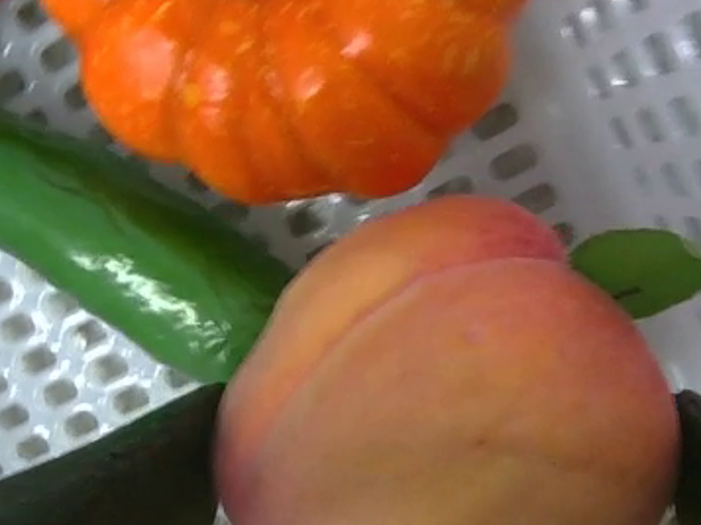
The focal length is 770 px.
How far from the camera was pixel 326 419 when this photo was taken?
0.356ft

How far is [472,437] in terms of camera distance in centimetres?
10.2

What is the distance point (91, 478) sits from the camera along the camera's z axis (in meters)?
0.10

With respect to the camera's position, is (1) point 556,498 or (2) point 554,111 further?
(2) point 554,111

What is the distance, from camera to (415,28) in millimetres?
115

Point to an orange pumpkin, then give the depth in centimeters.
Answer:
[279, 2], 11.7 centimeters

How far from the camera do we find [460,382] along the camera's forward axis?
10.3cm

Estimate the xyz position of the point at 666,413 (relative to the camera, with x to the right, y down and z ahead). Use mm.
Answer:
(48, 23, 110)

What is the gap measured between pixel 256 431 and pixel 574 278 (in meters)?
0.05

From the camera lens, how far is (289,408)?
112 mm

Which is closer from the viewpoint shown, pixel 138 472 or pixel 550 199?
pixel 138 472

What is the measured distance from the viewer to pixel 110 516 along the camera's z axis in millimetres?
107

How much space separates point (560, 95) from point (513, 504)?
0.09 m

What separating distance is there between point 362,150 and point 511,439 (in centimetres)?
5.2

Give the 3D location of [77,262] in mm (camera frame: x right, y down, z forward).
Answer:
(-50, 0, 153)

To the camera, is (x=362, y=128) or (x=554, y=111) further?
(x=554, y=111)

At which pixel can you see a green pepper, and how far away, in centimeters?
[44,217], 15.6 centimeters

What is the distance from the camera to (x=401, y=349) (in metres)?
0.11

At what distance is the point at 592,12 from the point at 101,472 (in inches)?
4.14
